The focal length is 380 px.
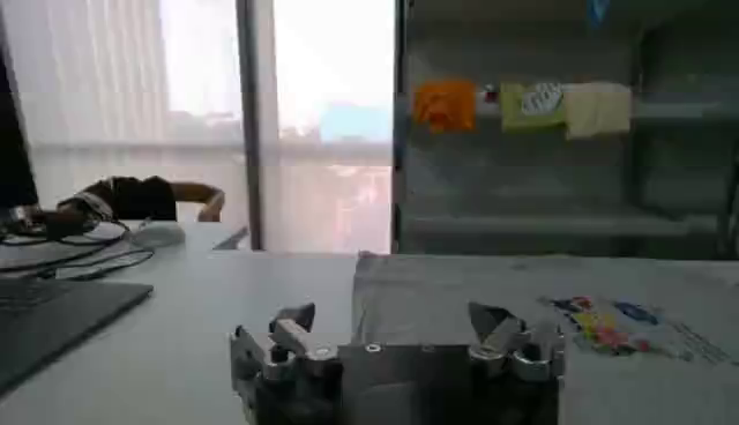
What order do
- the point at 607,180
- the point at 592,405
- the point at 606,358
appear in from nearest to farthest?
the point at 592,405 → the point at 606,358 → the point at 607,180

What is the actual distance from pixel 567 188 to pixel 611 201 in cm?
16.8

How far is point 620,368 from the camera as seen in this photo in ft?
1.211

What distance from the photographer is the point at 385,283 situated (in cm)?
57.8

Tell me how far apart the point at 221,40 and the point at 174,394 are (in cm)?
189.7

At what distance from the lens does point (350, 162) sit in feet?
6.103

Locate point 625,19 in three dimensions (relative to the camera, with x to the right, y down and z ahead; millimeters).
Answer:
(920, -716, 1365)

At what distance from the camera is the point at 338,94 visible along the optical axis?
180.2 cm

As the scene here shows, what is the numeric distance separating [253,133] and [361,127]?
0.543m

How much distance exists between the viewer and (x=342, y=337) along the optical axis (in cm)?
42.9

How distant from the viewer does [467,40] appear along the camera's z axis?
152.0cm

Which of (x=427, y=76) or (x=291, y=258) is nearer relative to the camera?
(x=291, y=258)

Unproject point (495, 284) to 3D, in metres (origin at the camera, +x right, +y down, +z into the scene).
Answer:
(0.189, 0.102, 0.575)

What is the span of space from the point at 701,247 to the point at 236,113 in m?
1.975

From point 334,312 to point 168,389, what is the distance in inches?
8.01

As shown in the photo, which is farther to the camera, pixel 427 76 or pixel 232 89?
pixel 232 89

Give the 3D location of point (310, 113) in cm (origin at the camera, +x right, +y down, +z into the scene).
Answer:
(-29.3, -50.0, 184.1)

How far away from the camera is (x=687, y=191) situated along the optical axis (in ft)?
4.978

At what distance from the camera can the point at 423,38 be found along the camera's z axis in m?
1.530

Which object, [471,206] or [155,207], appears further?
[155,207]

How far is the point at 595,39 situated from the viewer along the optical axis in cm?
148.8

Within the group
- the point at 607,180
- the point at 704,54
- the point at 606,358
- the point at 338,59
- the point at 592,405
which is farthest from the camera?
the point at 338,59

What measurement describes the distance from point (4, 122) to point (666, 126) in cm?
196.9
